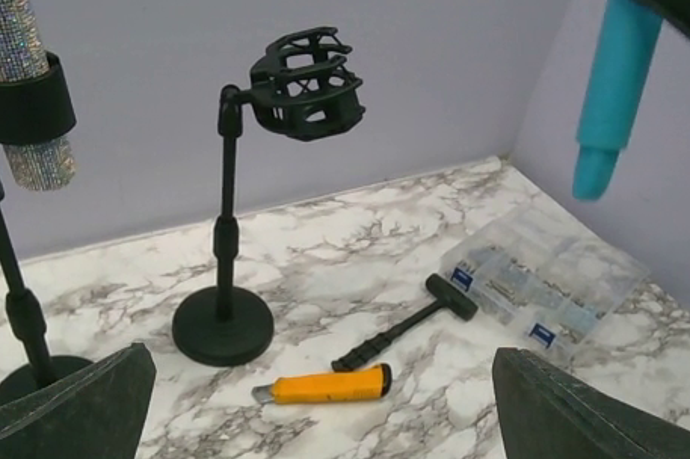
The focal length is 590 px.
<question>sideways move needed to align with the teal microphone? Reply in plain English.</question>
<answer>Around 16.6cm to the right.</answer>
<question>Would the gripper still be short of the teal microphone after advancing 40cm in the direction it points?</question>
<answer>No.</answer>
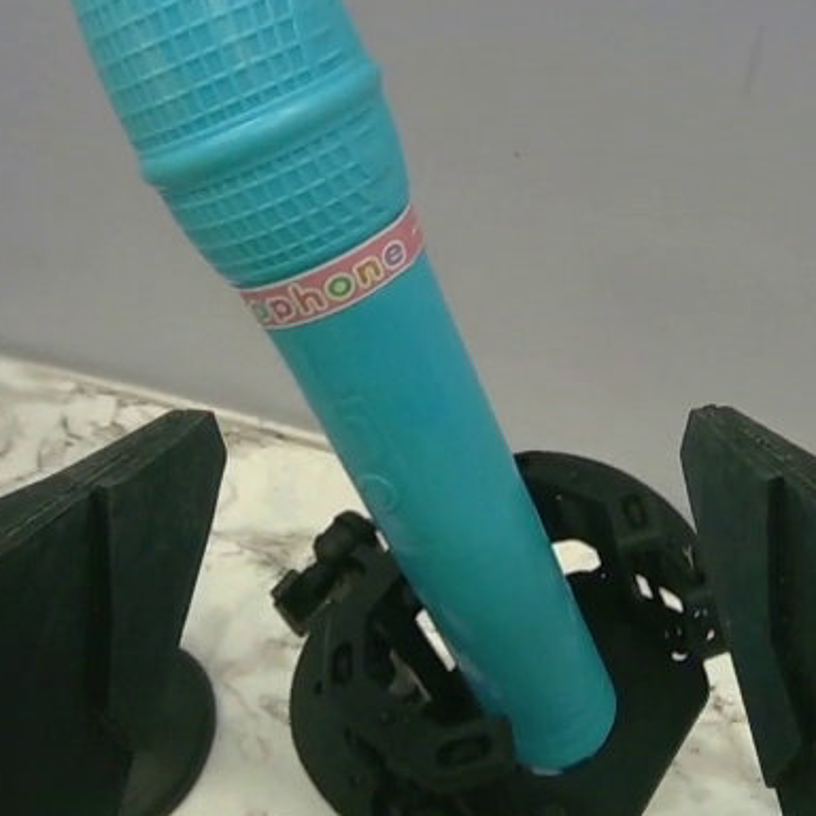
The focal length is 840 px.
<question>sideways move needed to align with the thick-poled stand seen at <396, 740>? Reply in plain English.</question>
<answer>Around 1.3cm to the left.</answer>
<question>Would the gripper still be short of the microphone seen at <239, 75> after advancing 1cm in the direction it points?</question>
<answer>Yes.</answer>
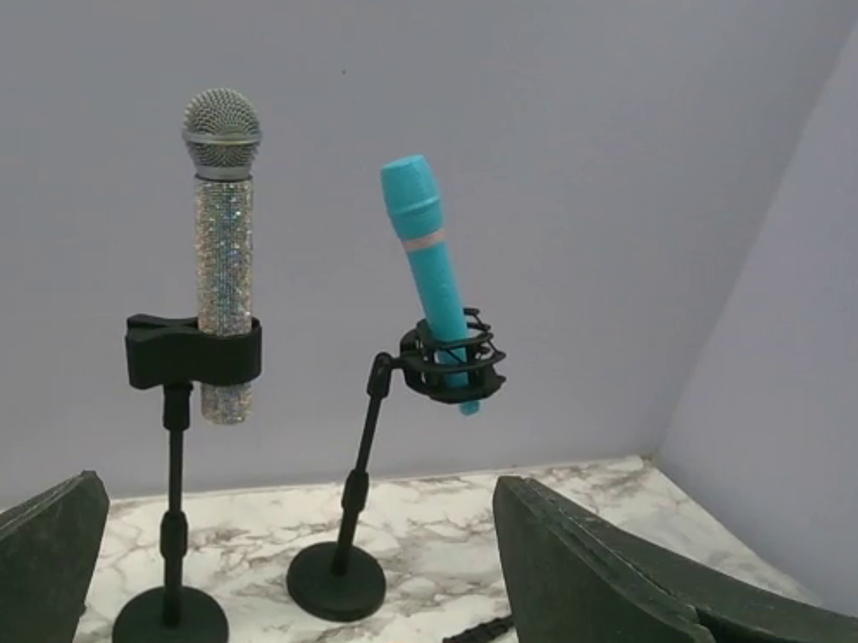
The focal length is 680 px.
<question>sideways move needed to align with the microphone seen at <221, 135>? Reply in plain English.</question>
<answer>Around 6.2cm to the left.</answer>
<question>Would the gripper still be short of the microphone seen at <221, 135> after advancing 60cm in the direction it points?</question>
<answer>No.</answer>
